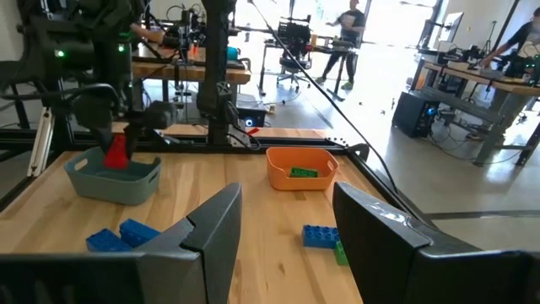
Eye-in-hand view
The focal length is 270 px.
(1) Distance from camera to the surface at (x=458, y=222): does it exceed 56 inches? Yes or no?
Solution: Yes.
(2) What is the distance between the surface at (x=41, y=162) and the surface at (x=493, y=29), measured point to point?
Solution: Roughly 4357 millimetres.
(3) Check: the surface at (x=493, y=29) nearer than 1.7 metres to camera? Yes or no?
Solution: No.
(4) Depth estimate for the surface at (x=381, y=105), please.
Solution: Looks like 4063 millimetres.
